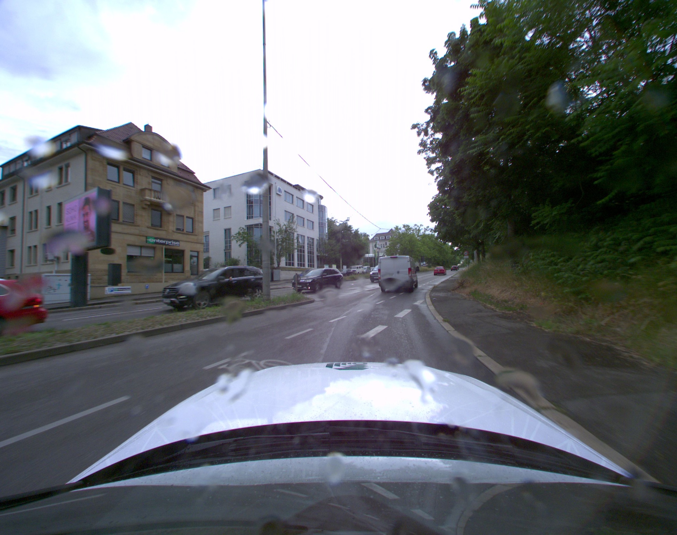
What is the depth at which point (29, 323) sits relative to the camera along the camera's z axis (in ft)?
20.8

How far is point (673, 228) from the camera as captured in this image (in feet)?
16.7

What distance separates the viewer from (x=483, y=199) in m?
11.3

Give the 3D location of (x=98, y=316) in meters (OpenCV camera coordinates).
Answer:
(-9.07, 1.84, 9.40)

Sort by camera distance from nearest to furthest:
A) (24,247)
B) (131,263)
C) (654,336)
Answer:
(654,336) < (131,263) < (24,247)

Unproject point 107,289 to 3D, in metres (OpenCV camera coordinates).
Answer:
(-16.79, 1.64, 18.05)

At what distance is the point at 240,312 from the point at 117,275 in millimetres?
17346

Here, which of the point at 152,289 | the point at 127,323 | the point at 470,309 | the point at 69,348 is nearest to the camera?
the point at 69,348

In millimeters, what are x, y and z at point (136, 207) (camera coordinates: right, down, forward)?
(-18675, -5203, 22936)

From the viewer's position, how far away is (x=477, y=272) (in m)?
15.0

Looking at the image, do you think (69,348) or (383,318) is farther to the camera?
(383,318)

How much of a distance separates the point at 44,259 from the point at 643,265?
1480 inches

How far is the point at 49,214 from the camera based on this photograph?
74.5 ft

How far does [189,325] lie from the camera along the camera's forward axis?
22.5 ft

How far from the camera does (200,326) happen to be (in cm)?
694

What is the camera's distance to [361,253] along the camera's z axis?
67.2 m

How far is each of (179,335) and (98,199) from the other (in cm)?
1184

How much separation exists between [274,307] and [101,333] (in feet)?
16.0

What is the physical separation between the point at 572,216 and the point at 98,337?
14984 mm

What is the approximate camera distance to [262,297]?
1074 cm

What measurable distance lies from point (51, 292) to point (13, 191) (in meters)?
33.8

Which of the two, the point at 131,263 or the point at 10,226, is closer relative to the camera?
the point at 131,263
